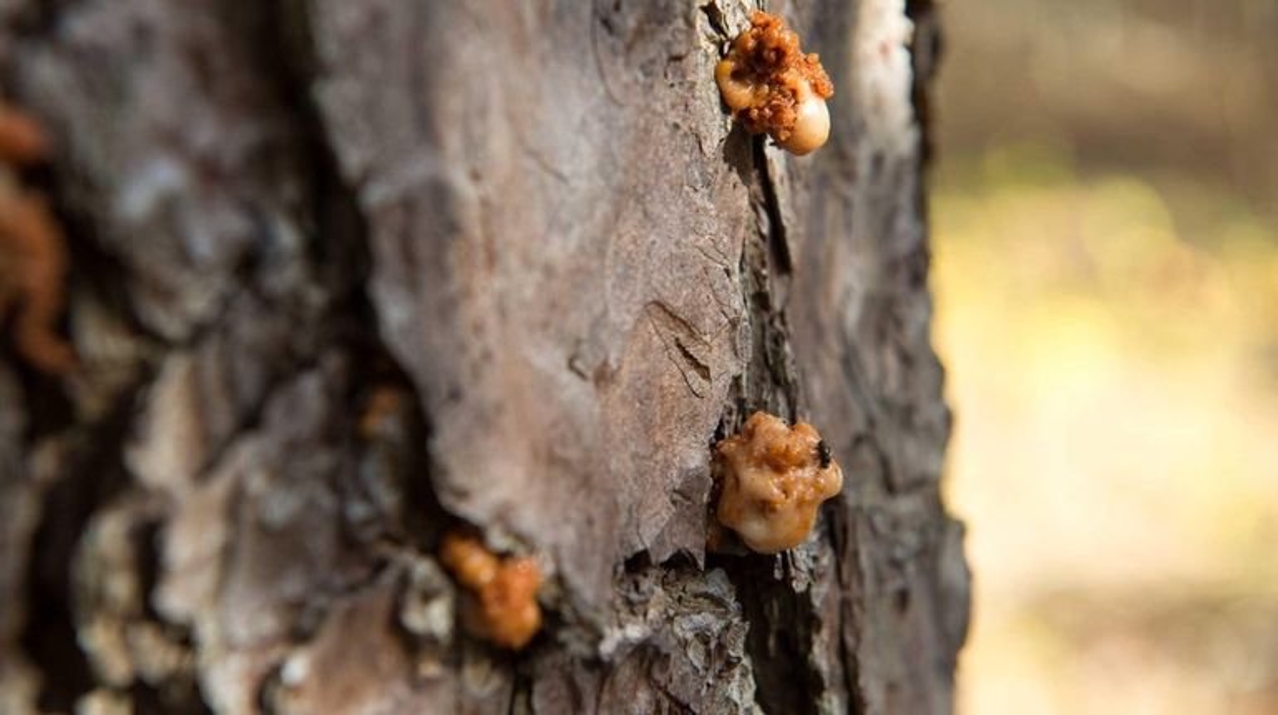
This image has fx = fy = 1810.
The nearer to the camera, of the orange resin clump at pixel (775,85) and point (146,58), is point (146,58).
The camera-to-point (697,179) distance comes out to 277 millimetres.
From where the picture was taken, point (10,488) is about 227 millimetres away.
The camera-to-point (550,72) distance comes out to 247 millimetres.
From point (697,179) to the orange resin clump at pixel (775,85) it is 20 millimetres.
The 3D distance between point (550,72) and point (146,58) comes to 55 millimetres.
